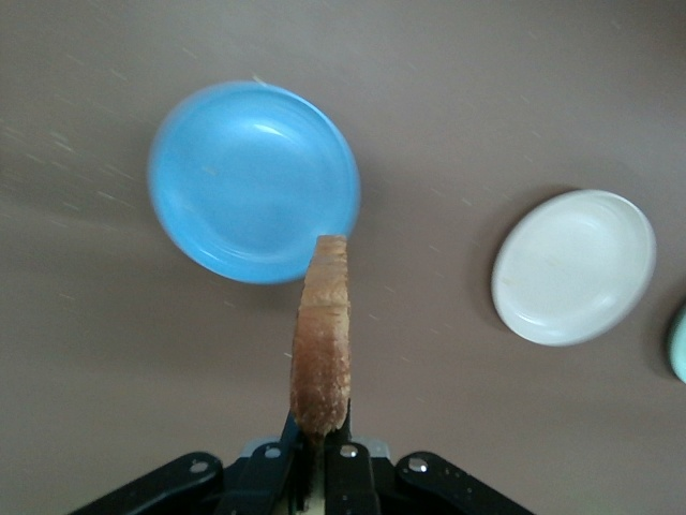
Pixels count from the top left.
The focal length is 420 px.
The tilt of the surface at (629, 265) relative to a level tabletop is 24 deg.
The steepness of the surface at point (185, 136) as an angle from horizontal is 25 deg.
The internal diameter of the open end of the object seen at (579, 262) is 18.8cm.
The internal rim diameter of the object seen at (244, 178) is 18.8cm.
